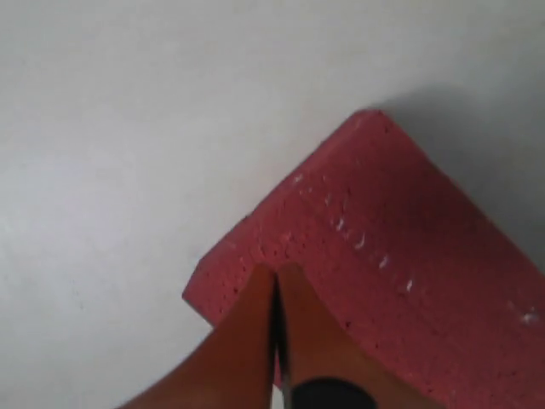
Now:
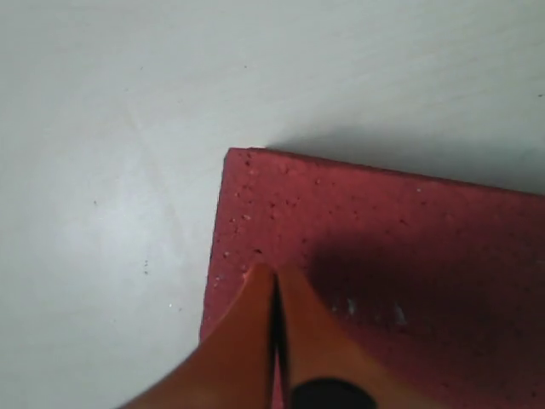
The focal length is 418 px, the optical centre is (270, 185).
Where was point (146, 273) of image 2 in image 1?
out of view
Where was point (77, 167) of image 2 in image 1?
out of view
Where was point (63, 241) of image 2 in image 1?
out of view
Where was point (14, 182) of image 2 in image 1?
out of view
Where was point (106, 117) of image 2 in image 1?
out of view
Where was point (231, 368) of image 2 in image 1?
on the gripper
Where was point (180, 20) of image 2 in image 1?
out of view
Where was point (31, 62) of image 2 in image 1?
out of view
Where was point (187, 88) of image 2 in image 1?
out of view
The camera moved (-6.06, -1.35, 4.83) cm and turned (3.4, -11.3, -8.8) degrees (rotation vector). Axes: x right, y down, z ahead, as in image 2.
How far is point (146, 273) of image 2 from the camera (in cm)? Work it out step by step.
Match in image 1: out of view, so can't triangulate
Depth by eye ≈ 20.6 cm
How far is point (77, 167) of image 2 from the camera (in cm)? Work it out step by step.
Match in image 1: out of view, so can't triangulate
Depth by eye ≈ 21.0 cm
